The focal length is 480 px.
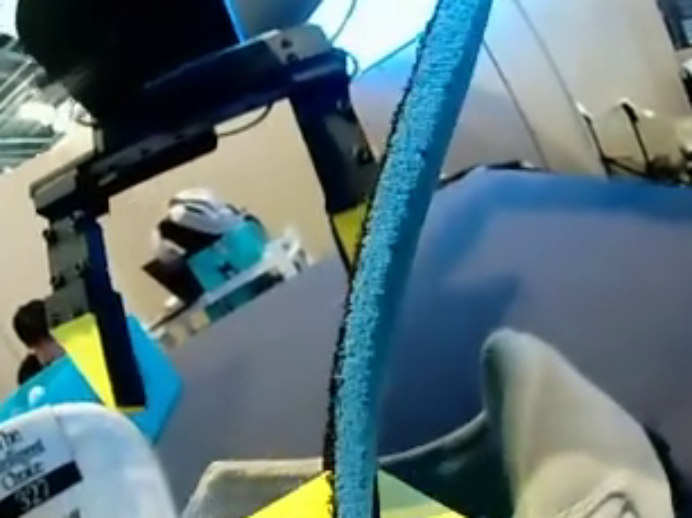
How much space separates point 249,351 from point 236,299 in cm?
137.3

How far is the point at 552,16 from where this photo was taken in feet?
6.213

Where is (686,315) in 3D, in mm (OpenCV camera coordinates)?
(208, 31, 238)

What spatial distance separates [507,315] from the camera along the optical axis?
14.58 inches

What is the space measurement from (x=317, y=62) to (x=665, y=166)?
2230mm

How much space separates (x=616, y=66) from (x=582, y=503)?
8.089 ft

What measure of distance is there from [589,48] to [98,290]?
239.6cm

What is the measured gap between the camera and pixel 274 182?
7.685ft

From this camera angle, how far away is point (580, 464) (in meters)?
0.086

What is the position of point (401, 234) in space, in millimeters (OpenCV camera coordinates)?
(8, -4, 67)

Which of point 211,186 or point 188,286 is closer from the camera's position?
point 188,286

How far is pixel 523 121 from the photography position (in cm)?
201.8

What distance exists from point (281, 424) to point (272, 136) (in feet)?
6.712

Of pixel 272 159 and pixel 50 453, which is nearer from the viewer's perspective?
pixel 50 453

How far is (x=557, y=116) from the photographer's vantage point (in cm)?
197.0

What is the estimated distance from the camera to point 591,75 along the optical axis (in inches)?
76.88

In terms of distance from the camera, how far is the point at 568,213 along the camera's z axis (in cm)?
49.1

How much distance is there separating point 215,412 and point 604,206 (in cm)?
48.3

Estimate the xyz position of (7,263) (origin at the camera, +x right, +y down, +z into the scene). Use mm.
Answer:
(-1780, -9, 2067)

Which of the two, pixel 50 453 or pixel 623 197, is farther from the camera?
pixel 623 197

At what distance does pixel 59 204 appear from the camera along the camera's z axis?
161 mm

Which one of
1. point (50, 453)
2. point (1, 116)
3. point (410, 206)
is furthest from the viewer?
point (1, 116)

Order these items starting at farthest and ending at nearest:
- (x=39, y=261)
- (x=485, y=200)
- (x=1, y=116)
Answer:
(x=1, y=116) > (x=39, y=261) > (x=485, y=200)
